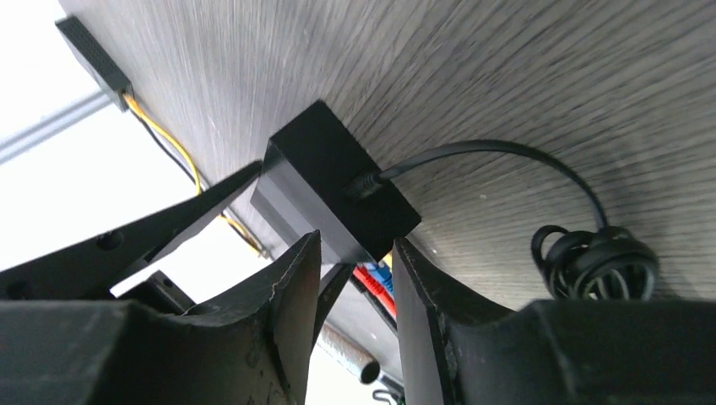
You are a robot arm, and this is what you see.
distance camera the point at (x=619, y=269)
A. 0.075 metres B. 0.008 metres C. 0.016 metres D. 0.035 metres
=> A
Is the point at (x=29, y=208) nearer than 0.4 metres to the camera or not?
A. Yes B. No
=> B
